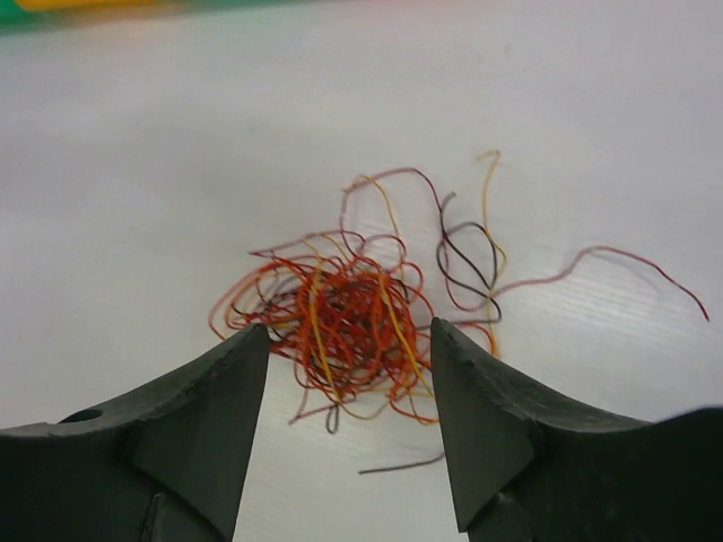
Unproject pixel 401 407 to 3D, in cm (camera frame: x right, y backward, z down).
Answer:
(2.5, -29.9, 8.9)

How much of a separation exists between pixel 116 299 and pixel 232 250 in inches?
4.18

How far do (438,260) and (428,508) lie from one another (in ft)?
0.537

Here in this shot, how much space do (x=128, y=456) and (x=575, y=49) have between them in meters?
0.340

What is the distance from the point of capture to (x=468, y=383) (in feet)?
0.311

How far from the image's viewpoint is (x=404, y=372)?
289mm

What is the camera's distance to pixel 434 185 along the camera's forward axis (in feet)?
1.009

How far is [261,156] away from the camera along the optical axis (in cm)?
33.6

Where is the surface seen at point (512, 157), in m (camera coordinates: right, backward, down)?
(0.099, -0.298, -0.078)

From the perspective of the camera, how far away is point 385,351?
0.285m

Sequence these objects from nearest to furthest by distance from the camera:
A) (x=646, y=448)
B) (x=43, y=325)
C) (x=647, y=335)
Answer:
1. (x=646, y=448)
2. (x=647, y=335)
3. (x=43, y=325)

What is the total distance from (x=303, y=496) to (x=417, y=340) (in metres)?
0.136

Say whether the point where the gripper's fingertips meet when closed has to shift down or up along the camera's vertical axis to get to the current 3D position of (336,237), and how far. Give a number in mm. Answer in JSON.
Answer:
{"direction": "up", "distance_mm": 45}

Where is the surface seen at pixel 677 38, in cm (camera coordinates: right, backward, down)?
(20.0, -28.2, -15.0)

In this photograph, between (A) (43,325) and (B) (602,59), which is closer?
(B) (602,59)

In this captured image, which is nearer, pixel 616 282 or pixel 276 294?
pixel 616 282

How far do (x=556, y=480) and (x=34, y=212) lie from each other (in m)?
0.450

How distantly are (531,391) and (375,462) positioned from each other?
0.784ft

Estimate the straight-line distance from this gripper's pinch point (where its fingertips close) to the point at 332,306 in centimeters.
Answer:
14.3

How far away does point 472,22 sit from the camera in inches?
12.26

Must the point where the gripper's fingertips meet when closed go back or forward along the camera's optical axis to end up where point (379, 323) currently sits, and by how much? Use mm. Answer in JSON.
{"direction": "forward", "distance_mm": 135}

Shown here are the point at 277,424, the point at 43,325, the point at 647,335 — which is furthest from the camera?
the point at 43,325

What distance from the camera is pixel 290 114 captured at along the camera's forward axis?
33.4cm

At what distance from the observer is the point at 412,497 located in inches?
11.54

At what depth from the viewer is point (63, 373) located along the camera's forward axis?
1.171 ft

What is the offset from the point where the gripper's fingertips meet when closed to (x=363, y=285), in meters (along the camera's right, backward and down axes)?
(0.005, -0.139, -0.012)

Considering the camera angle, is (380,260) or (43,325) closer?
(380,260)
